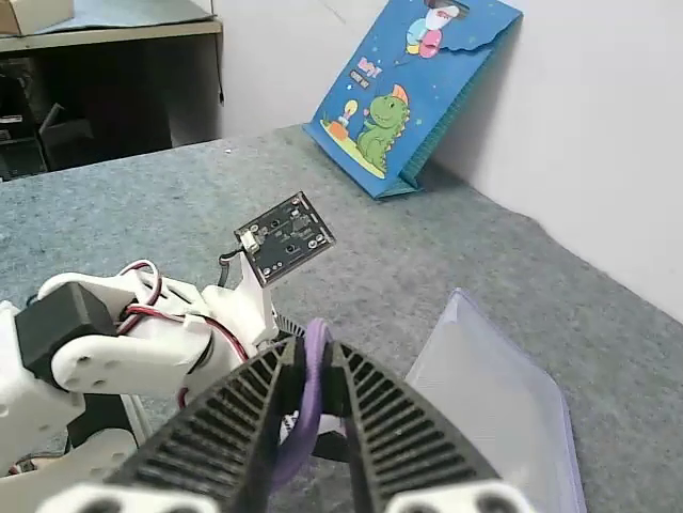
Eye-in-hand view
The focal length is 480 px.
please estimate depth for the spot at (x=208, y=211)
approx. 57.3 centimeters
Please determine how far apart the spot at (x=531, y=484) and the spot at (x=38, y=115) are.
approx. 158.8 centimeters
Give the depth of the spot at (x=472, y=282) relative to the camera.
approx. 51.6 centimeters
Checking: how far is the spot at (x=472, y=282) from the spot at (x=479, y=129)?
approx. 24.5 centimeters
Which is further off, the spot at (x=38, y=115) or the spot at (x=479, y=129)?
the spot at (x=38, y=115)
